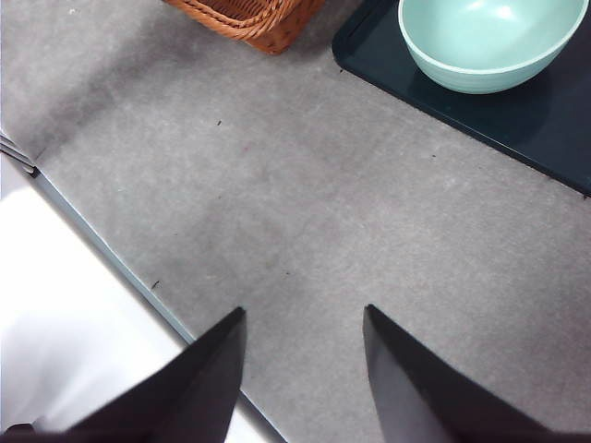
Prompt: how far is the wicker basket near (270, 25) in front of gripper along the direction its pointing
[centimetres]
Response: The wicker basket near (270, 25): 26.5 centimetres.

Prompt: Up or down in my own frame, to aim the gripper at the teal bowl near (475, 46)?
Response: It's up in the gripper's frame.

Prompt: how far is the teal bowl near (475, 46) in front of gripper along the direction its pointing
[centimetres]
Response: The teal bowl near (475, 46): 25.9 centimetres.

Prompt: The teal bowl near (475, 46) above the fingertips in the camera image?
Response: Yes.

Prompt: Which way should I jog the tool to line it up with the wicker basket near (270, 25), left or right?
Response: I'd say left.

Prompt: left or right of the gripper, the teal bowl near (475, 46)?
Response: For the teal bowl near (475, 46), it's right.

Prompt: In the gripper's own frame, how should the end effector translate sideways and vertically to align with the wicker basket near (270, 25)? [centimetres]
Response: It's 2.7 centimetres left and 9.7 centimetres up.

